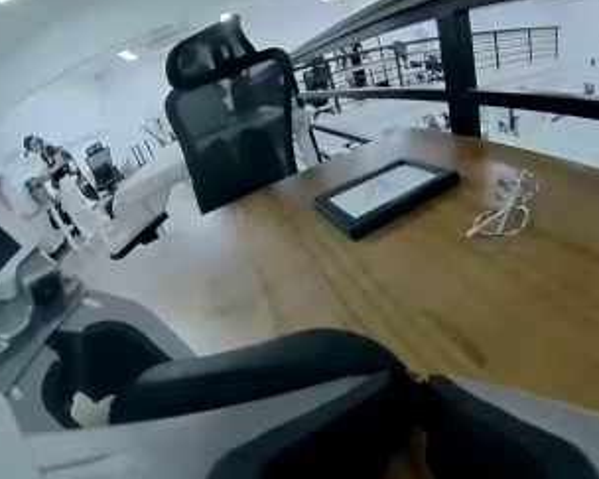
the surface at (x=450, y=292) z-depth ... 190 mm
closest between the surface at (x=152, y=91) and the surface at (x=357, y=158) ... the surface at (x=357, y=158)
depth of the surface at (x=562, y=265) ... 156 mm
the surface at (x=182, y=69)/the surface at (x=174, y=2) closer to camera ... the surface at (x=182, y=69)
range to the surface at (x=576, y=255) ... 155 mm
